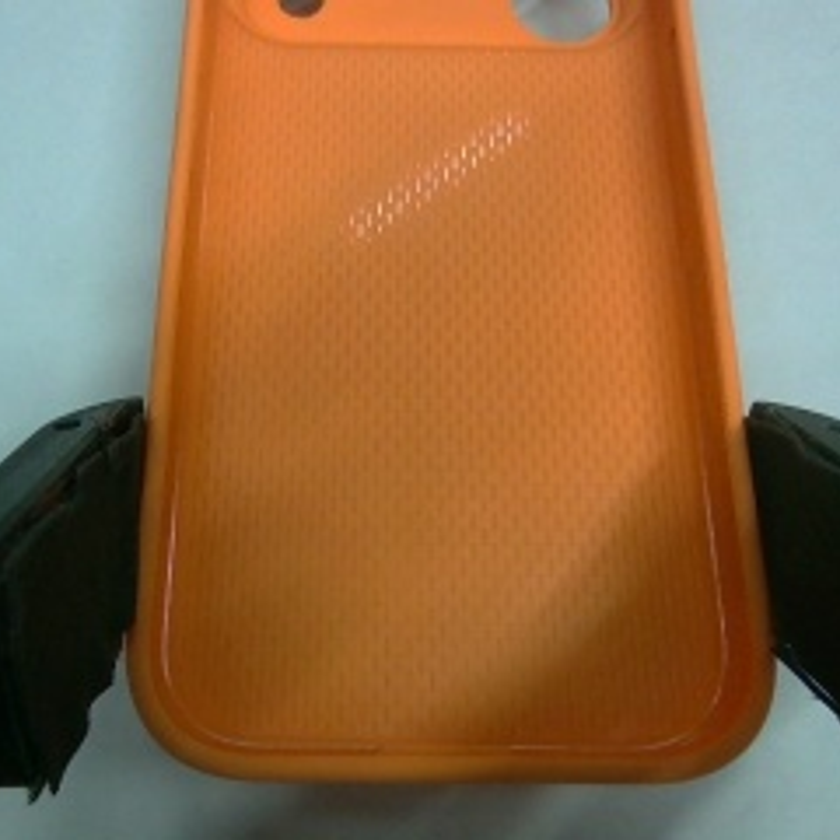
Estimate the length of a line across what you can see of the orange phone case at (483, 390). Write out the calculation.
True size ~ 6.8 cm
Endpoints: (152, 390), (736, 390)
Apparent size = 736 - 152 = 584 px
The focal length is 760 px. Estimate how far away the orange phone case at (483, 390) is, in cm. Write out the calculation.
Distance = focal length * true size / apparent size = 760 * 6.8 / 584 = 8.8 cm
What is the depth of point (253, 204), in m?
0.102
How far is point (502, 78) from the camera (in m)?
0.108
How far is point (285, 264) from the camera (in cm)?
9.9
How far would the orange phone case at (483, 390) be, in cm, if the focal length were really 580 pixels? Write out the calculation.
Distance = focal length * true size / apparent size = 580 * 6.8 / 584 = 6.8 cm
